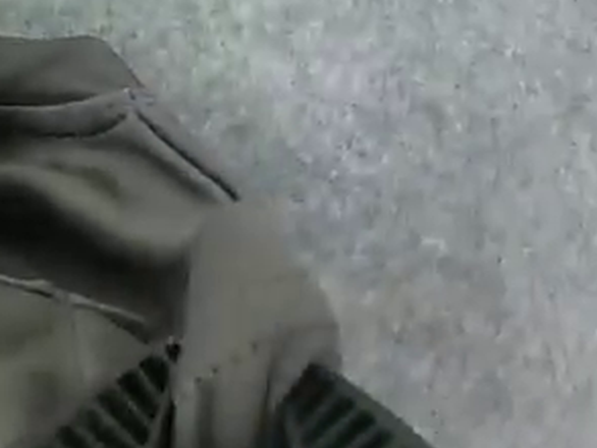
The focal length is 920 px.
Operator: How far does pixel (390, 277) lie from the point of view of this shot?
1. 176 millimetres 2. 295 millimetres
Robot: 2. 295 millimetres
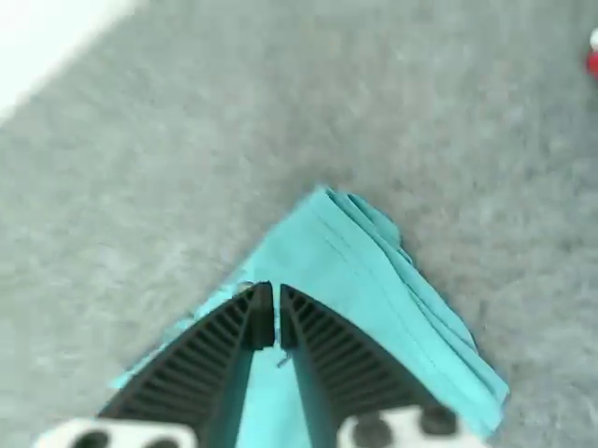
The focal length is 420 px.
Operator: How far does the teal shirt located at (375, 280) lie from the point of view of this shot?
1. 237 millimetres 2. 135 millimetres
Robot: 1. 237 millimetres
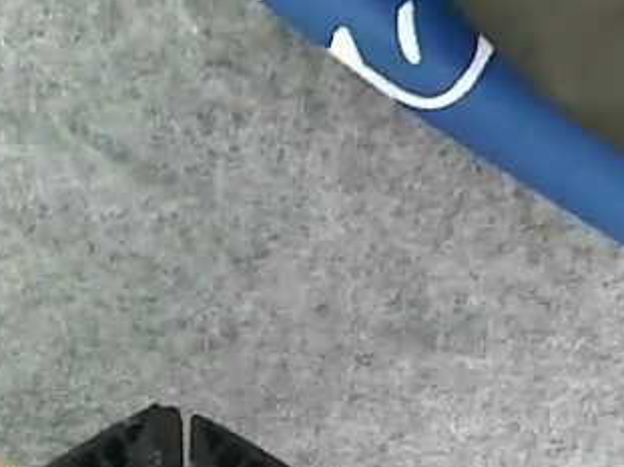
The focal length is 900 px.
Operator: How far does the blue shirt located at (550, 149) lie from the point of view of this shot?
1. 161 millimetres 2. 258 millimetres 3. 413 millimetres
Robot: 1. 161 millimetres
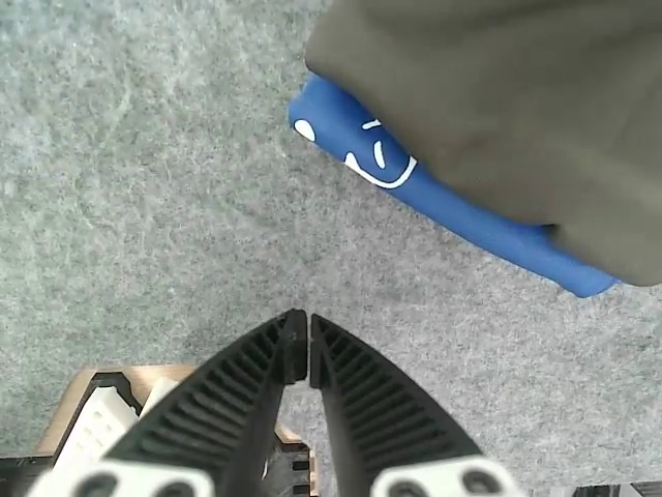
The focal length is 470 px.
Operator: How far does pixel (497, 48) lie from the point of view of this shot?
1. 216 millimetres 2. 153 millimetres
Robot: 2. 153 millimetres
